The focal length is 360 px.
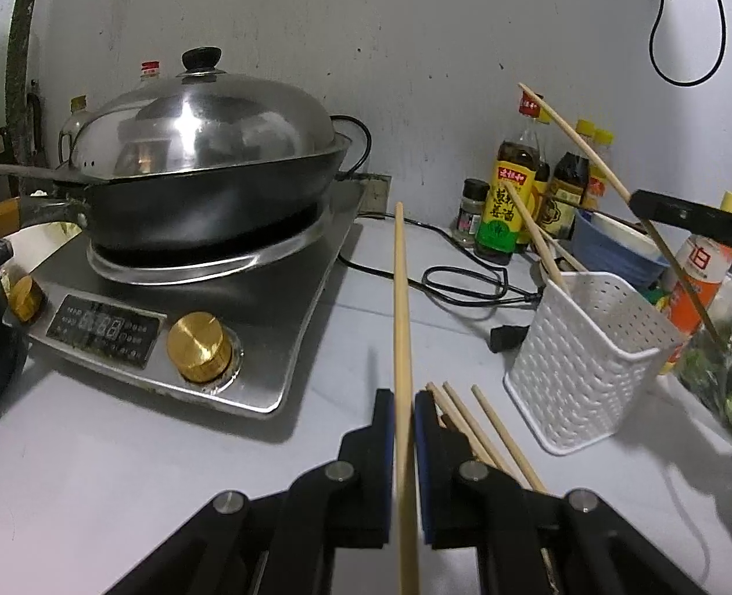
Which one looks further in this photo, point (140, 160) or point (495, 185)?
point (495, 185)

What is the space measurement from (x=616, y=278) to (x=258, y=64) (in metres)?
0.607

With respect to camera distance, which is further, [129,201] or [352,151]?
[352,151]

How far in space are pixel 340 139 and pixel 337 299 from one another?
0.598ft

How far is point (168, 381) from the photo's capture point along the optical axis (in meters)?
0.203

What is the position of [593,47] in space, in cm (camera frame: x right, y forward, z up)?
(37.4, 40.4, 43.9)

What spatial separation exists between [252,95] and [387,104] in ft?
1.055

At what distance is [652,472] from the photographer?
0.217m

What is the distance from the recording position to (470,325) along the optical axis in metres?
0.386

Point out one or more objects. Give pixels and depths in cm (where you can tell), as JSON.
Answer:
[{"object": "lidded wok", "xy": [201, 173], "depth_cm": 20.9}, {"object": "white perforated basket", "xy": [589, 365], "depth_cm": 20.5}, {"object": "orange squeeze bottle", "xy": [700, 272], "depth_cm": 25.6}, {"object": "induction cooker", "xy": [182, 329], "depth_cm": 19.8}, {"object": "tilted chopstick", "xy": [591, 156]}, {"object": "black cable", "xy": [462, 283]}]

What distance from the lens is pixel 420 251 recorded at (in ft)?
1.731

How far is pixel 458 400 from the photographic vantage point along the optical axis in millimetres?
290

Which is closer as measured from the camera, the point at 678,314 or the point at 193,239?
the point at 193,239

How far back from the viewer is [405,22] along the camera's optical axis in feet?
1.452

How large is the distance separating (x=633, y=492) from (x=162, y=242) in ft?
1.444

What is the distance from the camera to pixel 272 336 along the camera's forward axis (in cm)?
22.9

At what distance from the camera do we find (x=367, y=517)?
0.223 ft

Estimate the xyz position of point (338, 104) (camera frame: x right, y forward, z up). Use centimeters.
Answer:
(-5.2, 53.0, 32.0)
